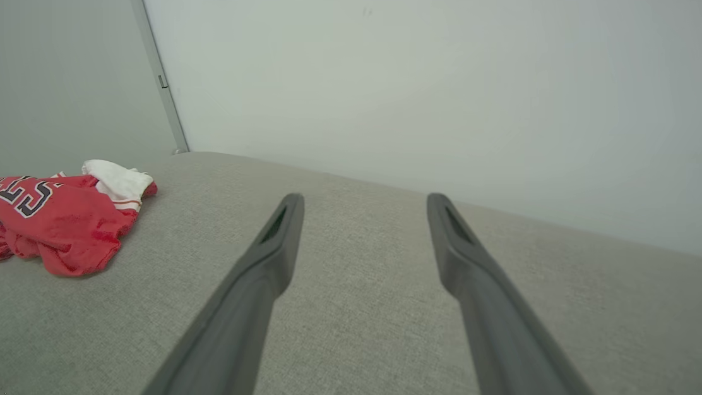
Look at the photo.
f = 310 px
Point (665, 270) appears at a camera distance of 29.7 cm.
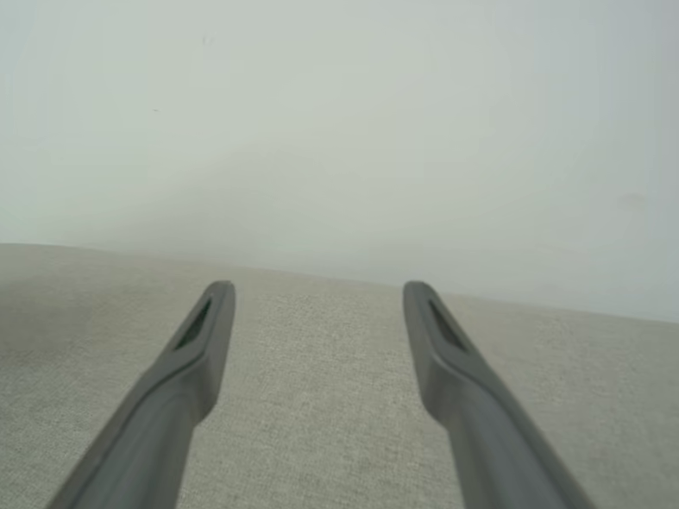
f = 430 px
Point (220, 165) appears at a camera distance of 63.5 cm.
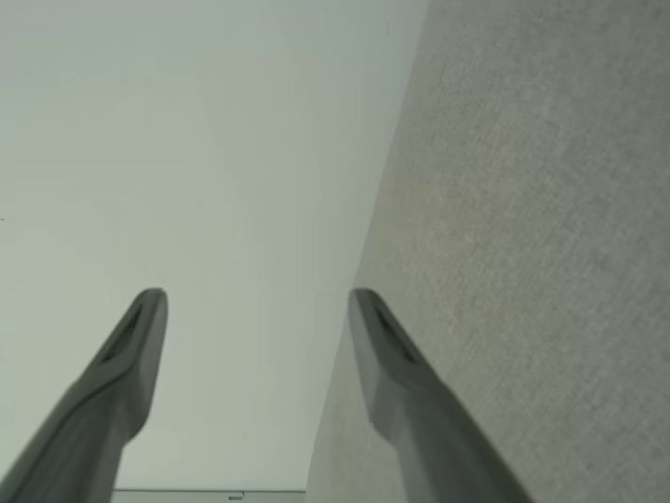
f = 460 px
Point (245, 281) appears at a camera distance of 72.7 cm.
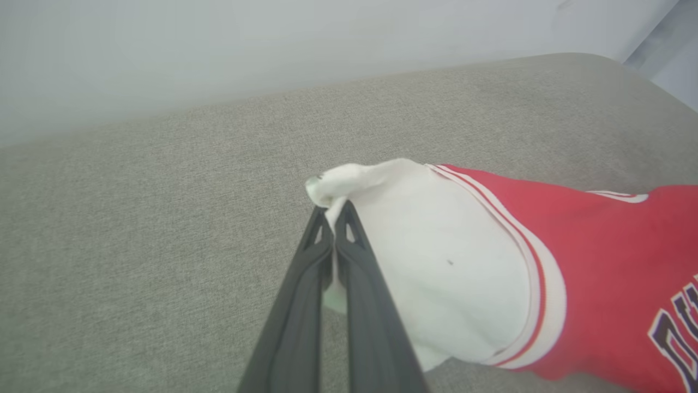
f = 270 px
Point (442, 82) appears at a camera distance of 34.6 cm.
